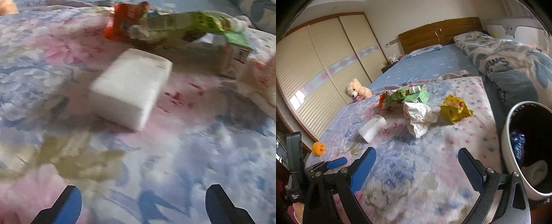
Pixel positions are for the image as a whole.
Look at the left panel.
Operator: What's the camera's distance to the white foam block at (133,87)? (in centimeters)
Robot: 17.0 cm
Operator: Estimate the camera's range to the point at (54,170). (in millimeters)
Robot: 146 mm
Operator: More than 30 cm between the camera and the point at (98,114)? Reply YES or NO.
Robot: NO
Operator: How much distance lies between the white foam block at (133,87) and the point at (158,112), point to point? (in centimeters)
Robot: 3.6 cm
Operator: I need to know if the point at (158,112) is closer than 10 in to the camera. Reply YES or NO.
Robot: YES
